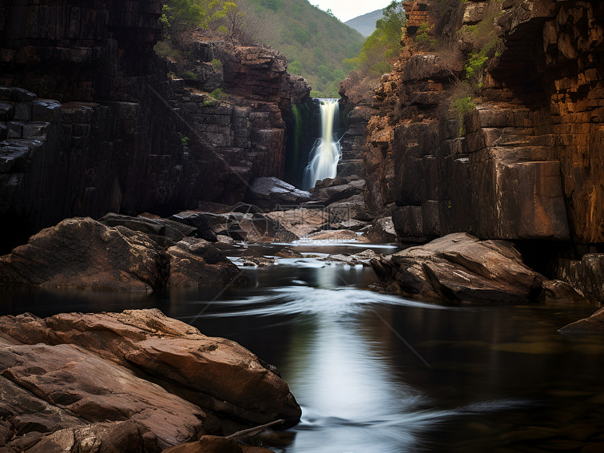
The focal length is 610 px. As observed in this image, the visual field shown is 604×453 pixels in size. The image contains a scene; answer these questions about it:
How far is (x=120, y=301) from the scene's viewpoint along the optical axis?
13.2m

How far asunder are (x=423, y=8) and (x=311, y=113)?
22.4 meters

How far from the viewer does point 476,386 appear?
7383 mm

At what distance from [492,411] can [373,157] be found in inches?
1186

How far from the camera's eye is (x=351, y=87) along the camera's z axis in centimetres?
4890

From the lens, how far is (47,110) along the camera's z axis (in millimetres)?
20512

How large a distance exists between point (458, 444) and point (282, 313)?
7577mm

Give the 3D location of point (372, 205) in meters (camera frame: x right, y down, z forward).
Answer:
(4.29, -1.26, 37.32)

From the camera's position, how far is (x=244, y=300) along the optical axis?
1430 centimetres

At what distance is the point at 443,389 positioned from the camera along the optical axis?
7.28m

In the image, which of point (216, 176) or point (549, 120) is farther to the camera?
point (216, 176)

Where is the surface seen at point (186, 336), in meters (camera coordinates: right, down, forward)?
(-1.20, 1.14, 6.33)

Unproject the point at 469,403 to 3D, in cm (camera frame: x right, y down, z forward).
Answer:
(183, 193, 676)

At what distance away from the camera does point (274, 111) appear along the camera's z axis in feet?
156

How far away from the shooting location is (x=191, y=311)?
12.5 metres

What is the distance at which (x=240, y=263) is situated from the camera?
22.0 meters

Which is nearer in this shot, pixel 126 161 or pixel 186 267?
pixel 186 267

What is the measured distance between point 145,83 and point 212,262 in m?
19.9

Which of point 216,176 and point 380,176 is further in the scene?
point 216,176

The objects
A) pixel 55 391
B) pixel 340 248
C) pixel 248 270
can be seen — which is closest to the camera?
pixel 55 391

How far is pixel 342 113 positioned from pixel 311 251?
25.8 meters

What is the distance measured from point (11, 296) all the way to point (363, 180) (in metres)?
33.1

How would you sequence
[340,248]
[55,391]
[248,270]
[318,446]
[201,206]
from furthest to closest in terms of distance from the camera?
[201,206]
[340,248]
[248,270]
[318,446]
[55,391]
